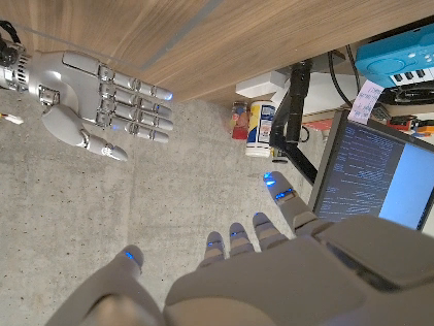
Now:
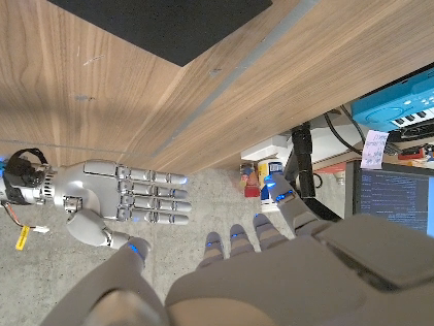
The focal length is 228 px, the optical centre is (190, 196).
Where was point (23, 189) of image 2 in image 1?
out of view
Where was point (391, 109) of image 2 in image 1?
[393, 61]
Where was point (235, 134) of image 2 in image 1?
[234, 59]
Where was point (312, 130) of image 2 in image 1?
[312, 73]
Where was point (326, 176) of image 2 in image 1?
[314, 132]
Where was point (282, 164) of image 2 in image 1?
[275, 108]
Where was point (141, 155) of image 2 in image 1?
[131, 65]
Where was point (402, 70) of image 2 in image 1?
[418, 12]
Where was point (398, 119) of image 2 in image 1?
[397, 74]
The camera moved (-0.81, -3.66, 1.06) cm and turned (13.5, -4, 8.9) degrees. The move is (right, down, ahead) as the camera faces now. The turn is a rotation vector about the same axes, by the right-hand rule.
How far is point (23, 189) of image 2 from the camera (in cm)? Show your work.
In image 1: out of view, so can't triangulate
Estimated depth ≈ 37.9 cm
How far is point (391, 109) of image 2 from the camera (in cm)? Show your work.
In image 1: (393, 61)
Lens distortion: small, but non-square pixels can throw off triangulation
Estimated depth ≈ 47.1 cm
